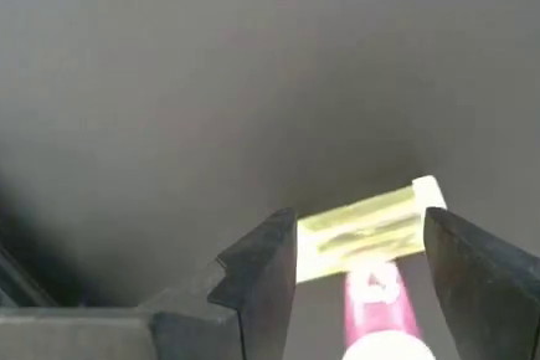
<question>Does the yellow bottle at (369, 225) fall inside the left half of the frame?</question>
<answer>No</answer>
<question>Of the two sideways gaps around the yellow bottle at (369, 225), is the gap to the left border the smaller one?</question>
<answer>No</answer>
